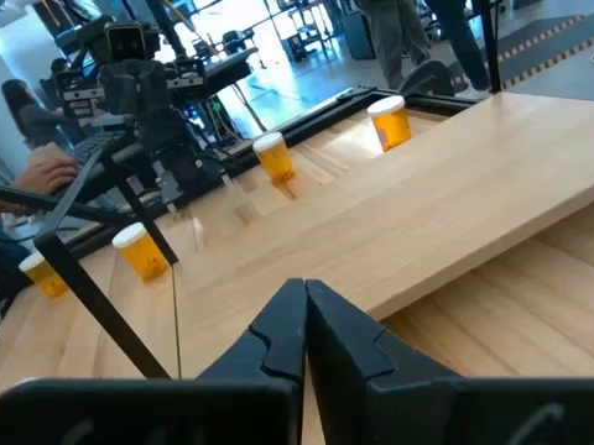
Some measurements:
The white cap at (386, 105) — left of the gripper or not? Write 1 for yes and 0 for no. 0
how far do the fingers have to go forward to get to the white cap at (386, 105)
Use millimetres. 425 mm
